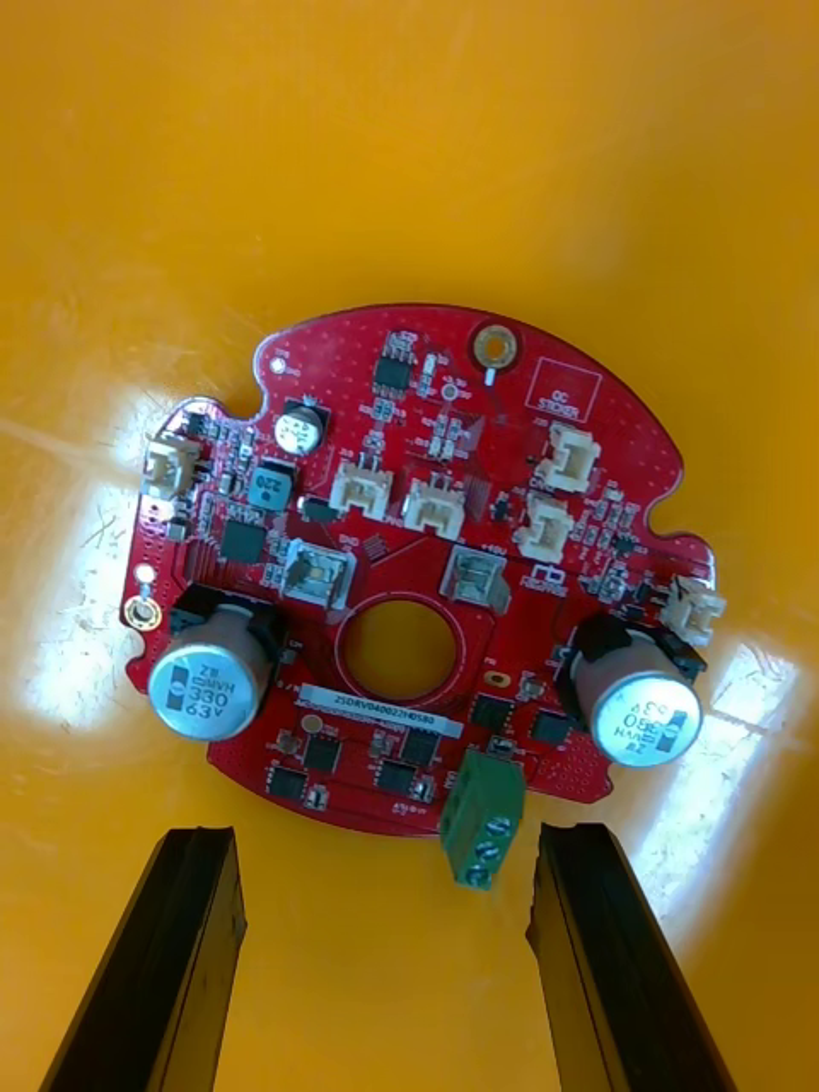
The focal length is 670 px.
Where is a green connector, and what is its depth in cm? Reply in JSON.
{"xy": [485, 809], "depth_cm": 10.3}
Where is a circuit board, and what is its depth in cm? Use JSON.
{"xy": [511, 487], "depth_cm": 10.1}
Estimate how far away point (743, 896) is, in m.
0.126
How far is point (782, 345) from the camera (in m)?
0.110
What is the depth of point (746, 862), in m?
0.125
